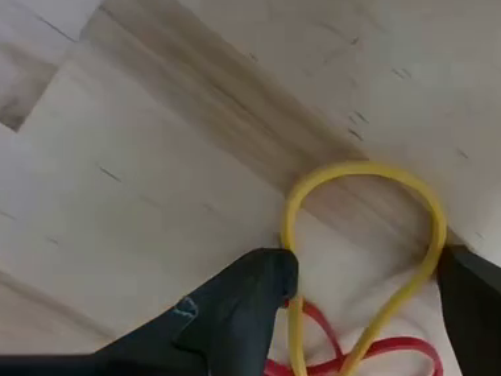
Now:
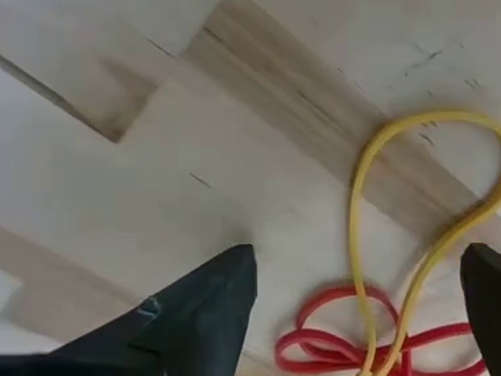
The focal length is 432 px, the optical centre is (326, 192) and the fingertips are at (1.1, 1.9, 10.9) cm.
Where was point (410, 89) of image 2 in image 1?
[332, 77]
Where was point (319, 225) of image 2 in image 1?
[248, 232]
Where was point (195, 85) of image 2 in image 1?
[96, 70]
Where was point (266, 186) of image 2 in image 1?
[185, 185]
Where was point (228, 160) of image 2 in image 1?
[139, 153]
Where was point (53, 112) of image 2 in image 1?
out of view
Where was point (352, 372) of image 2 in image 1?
out of view
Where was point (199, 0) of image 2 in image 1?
out of view
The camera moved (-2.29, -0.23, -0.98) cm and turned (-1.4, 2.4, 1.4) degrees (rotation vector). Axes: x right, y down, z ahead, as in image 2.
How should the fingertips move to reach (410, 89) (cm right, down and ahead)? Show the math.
Same point in image 1: (332, 77)
Lens distortion: small
With the camera's turn undone = (332, 77) rotated by (1.4, -2.4, -1.4) degrees = (311, 66)
Shift in x = 311 − 410 = -99 px
Pixels from centre = 311 − 326 = -15 px
Depth = (focal length × move right − pixels from centre × move ahead) ÷ shift = (432 × (-2.29) − (-15) × (-0.98)) ÷ (-99) = (-989.28 − 14.7) ÷ (-99) = -1003.98 ÷ (-99) = 10.1 cm
Right of the camera = (x − centre x) × depth ÷ focal length = (410 − 326) × 10.1 ÷ 432 = 2.0 cm
Down from the camera = (y − centre y) × depth ÷ focal length = (89 − 192) × 10.1 ÷ 432 = -2.4 cm
Offset = (right, down, depth) − fingertips = (2.0, -2.4, 10.1) − (1.1, 1.9, 10.9) = (0.9, -4.3, -0.8) cm
If I closed now, would that point be between the fingertips? no
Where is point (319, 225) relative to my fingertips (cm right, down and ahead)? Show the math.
Same point in image 1: (248, 232)
Lens distortion: small
With the camera's turn undone = (248, 232) rotated by (1.4, -2.4, -1.4) degrees = (230, 224)
Shift in x = 230 − 319 = -89 px
Pixels from centre = 230 − 326 = -96 px
Depth = (focal length × move right − pixels from centre × move ahead) ÷ shift = (432 × (-2.29) − (-96) × (-0.98)) ÷ (-89) = (-989.28 − 94.08) ÷ (-89) = -1083.36 ÷ (-89) = 12.2 cm
Right of the camera = (x − centre x) × depth ÷ focal length = (319 − 326) × 12.2 ÷ 432 = -0.2 cm
Down from the camera = (y − centre y) × depth ÷ focal length = (225 − 192) × 12.2 ÷ 432 = 0.9 cm
Offset = (right, down, depth) − fingertips = (-0.2, 0.9, 12.2) − (1.1, 1.9, 10.9) = (-1.3, -1.0, 1.3) cm
If I closed now, would that point be between the fingertips? maybe
